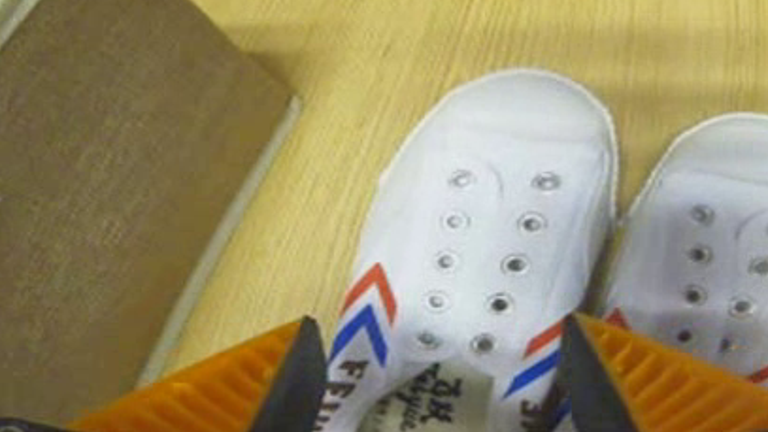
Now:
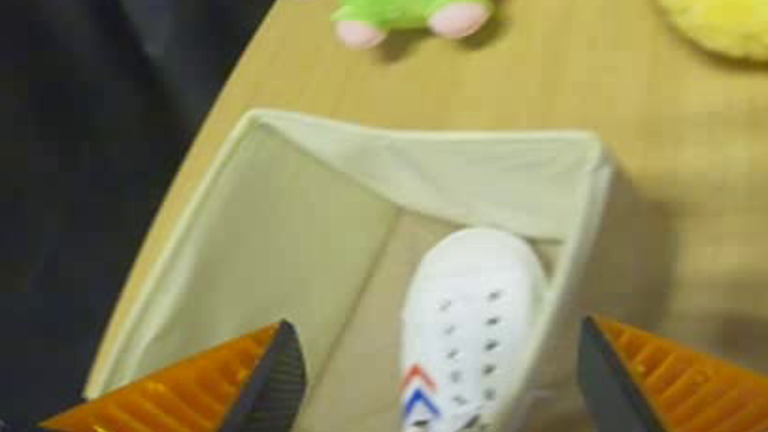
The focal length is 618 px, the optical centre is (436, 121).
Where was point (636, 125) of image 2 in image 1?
out of view
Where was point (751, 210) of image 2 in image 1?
[418, 76]
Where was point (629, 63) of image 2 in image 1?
out of view
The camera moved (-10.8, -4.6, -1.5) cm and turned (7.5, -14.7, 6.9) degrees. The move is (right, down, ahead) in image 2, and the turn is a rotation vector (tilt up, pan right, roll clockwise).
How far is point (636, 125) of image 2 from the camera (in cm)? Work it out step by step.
Match in image 1: out of view, so can't triangulate
Depth ≈ 38.6 cm
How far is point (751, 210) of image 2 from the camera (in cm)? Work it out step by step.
Match in image 1: (418, 76)
Lens distortion: too large to triangulate
Depth ≈ 30.8 cm
